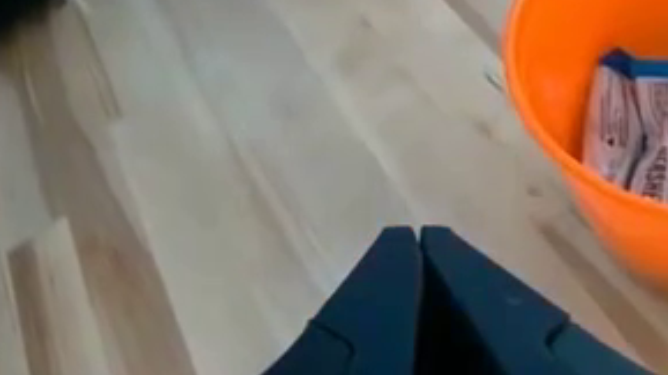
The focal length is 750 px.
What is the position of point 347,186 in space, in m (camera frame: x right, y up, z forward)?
(0.008, 0.001, 0.406)

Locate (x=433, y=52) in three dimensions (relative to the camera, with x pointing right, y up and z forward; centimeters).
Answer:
(5.8, 7.9, 43.2)

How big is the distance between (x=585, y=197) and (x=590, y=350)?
20.3 cm

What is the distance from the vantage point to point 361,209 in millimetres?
396

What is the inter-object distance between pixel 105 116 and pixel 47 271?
0.111 meters

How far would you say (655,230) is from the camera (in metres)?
0.236

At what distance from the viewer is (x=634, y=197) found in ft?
0.725

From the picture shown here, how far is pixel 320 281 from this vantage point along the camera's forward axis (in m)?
0.384

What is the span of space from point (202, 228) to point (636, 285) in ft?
0.756

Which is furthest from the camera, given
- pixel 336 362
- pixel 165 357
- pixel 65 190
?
pixel 65 190

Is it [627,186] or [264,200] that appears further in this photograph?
[264,200]

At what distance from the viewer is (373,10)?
0.465 meters

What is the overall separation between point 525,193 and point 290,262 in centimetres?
12.6

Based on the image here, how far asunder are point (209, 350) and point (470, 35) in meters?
0.225

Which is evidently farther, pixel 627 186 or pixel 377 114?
pixel 377 114

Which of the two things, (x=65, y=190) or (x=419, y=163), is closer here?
(x=419, y=163)

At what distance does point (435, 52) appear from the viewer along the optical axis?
1.414ft

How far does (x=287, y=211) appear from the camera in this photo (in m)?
0.412

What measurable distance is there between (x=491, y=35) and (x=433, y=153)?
0.082 meters

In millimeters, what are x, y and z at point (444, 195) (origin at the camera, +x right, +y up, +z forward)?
(57, -4, 382)

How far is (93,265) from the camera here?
1.453ft

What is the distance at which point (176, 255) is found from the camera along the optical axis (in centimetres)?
42.4

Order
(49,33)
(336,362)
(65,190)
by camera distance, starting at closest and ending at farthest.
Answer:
(336,362) < (65,190) < (49,33)
